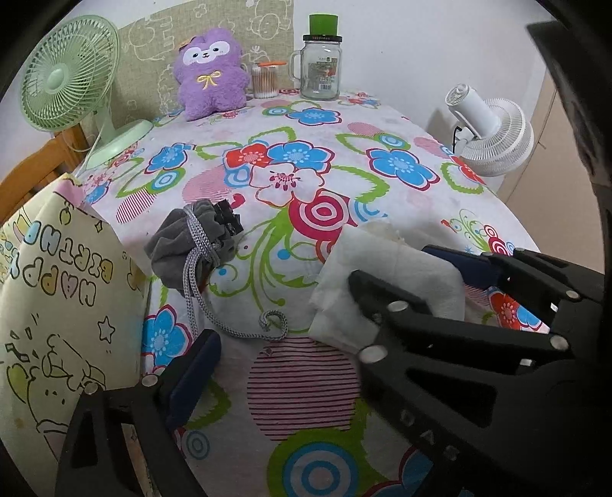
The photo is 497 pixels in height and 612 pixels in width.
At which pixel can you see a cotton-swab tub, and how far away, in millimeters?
(264, 80), 359 millimeters

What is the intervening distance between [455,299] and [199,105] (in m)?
0.458

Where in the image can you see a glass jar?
(320, 65)

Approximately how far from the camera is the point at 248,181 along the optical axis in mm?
203

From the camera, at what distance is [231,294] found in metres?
0.138

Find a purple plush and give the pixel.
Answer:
[210,72]

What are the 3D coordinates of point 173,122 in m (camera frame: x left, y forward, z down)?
(0.266, 0.344, -0.287)

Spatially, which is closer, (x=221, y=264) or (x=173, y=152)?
(x=221, y=264)

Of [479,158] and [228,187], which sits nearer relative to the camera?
[228,187]

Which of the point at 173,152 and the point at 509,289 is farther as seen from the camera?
the point at 173,152

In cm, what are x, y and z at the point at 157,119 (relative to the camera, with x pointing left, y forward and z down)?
(34.8, 37.9, -34.1)

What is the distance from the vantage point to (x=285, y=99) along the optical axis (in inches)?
14.88

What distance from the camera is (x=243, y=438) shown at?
91 mm

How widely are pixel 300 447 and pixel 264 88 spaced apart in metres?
0.545

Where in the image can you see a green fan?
(69, 77)

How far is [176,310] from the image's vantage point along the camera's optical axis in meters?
0.129

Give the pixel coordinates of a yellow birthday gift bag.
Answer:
(57,297)

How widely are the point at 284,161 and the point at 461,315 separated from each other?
21.0 centimetres

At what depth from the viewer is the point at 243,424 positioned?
0.314ft

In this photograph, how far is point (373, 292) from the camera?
0.331 ft

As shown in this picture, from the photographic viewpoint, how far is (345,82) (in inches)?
18.03

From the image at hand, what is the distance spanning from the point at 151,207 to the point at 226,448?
0.213 meters

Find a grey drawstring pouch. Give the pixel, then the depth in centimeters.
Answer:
[190, 245], 12.4 centimeters
